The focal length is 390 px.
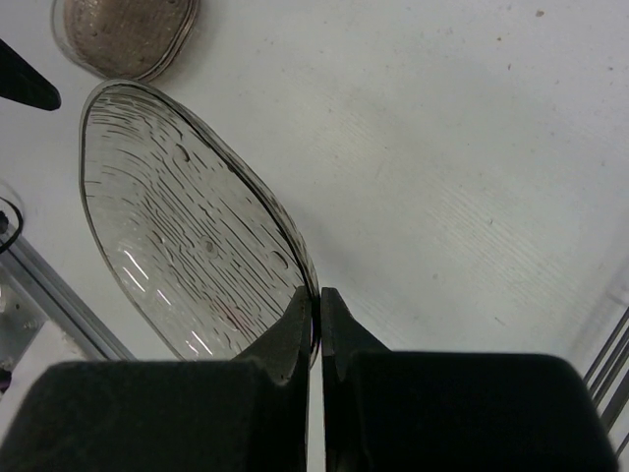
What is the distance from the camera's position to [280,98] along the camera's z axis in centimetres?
36.8

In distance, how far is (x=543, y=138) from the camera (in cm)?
30.8

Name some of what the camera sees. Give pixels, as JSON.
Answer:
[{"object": "clear plate", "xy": [188, 237]}]

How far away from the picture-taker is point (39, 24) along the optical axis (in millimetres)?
447

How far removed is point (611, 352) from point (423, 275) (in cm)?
15.2

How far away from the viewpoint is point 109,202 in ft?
0.664

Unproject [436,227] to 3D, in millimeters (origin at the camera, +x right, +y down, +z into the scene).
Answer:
(100, -9, 329)

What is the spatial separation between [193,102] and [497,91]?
0.287m

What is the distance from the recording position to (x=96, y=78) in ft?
1.393

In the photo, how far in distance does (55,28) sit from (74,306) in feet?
1.050

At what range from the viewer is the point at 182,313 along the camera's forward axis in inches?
8.16

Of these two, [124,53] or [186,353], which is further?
[124,53]

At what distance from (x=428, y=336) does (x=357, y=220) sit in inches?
4.62

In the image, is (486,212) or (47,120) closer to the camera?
(486,212)

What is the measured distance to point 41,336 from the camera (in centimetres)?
43.6

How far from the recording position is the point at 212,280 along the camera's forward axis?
0.194 meters

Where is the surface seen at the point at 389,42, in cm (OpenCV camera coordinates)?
(6.3, -17.4, 34.1)

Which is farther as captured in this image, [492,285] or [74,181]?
[74,181]
